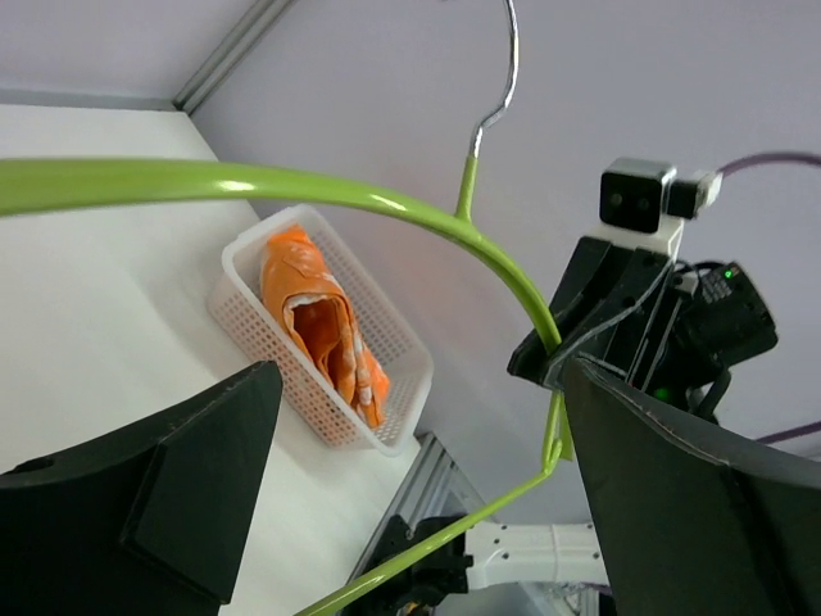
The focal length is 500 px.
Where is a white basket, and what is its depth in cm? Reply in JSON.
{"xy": [235, 304], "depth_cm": 61.4}
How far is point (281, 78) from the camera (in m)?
0.808
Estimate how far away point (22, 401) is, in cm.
44.5
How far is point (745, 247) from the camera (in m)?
0.665
